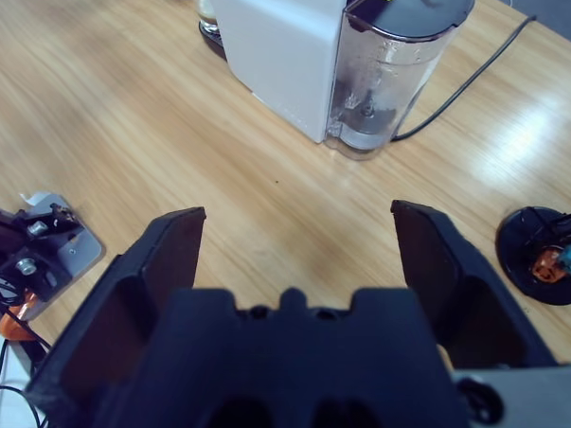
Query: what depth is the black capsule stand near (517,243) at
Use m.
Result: It's roughly 0.300 meters from the lens.
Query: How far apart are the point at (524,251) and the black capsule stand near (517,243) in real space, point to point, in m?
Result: About 0.010 meters, straight-line.
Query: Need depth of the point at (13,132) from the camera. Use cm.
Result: The camera is 39.1 centimeters from the point at (13,132).
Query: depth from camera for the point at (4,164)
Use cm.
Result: The depth is 37.2 centimeters.
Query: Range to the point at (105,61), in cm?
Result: 43.2 centimeters, roughly.
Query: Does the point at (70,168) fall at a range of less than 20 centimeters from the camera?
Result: no
